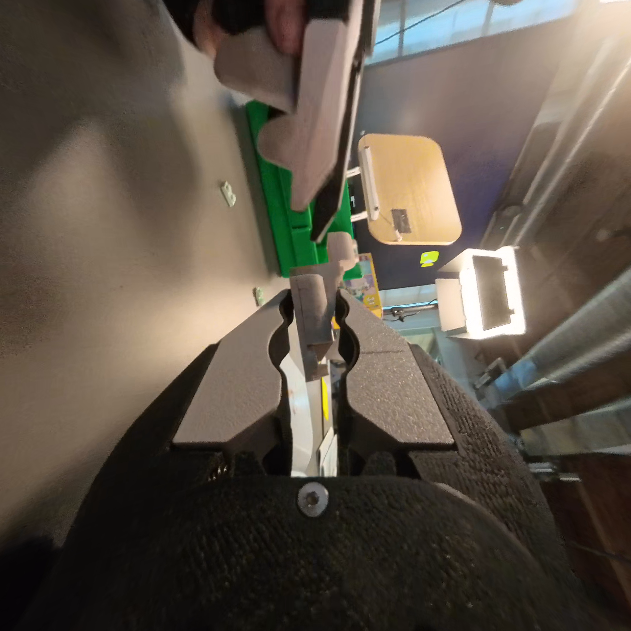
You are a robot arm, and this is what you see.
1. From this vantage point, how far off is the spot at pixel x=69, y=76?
92 millimeters
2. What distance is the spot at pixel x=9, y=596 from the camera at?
62 millimeters
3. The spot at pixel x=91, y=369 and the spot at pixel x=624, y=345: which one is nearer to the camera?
the spot at pixel x=91, y=369
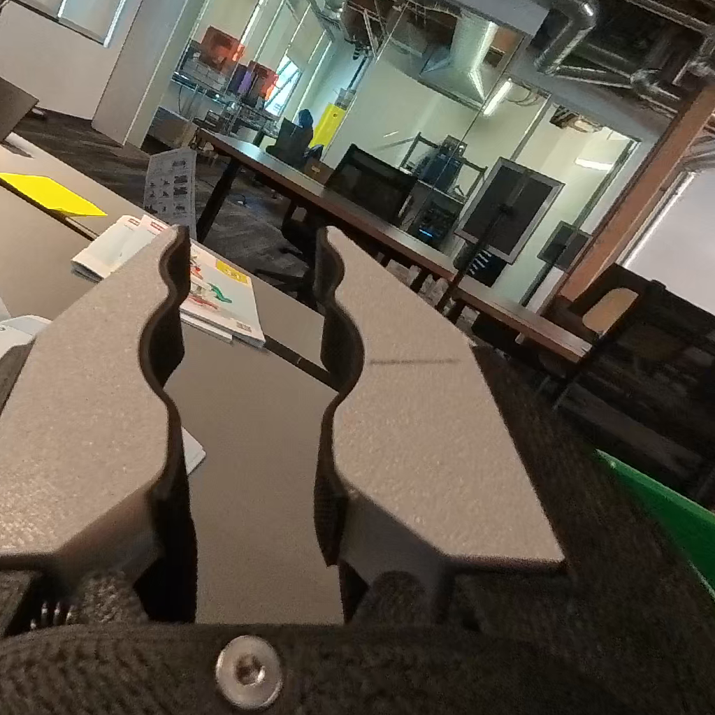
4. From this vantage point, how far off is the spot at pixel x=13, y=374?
81 millimeters
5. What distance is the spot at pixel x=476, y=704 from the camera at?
55 millimeters
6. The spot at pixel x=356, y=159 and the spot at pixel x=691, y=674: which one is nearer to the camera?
the spot at pixel x=691, y=674
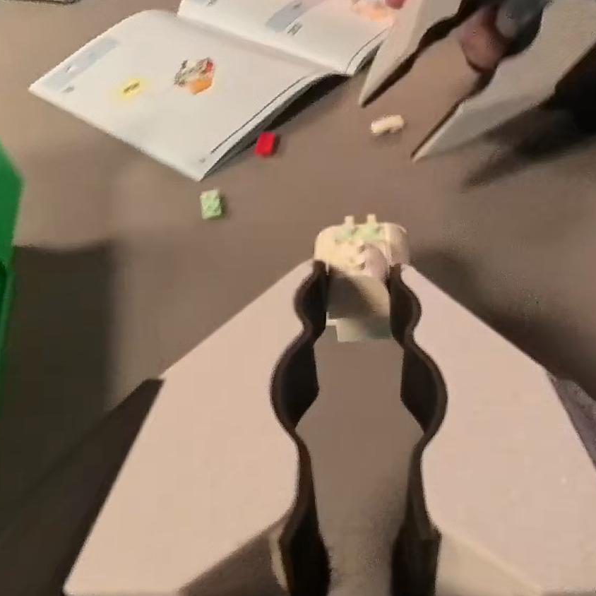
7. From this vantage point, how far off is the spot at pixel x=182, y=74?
370 millimeters
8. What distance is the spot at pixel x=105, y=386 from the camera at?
230 millimeters
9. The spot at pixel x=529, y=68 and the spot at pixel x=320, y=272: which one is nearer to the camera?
the spot at pixel x=320, y=272
